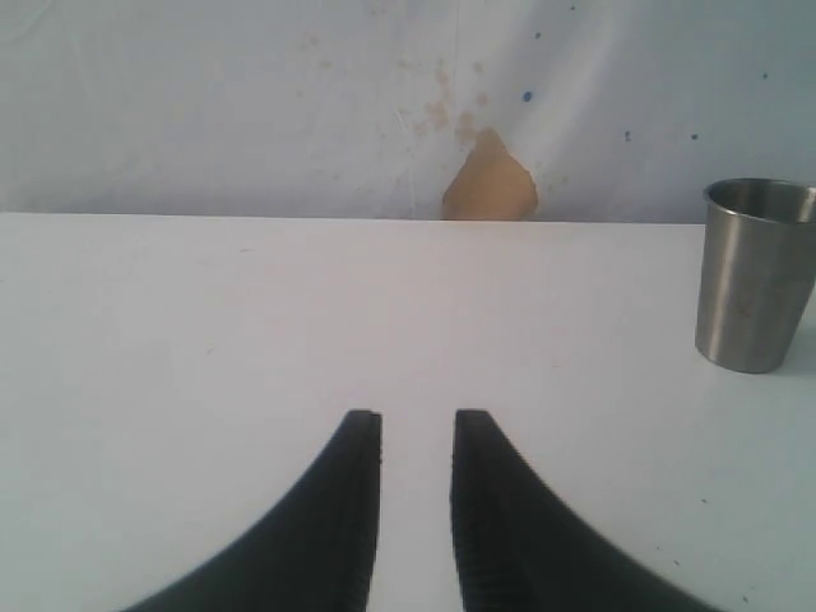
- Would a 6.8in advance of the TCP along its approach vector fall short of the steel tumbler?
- Yes
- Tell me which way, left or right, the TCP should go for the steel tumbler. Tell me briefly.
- right
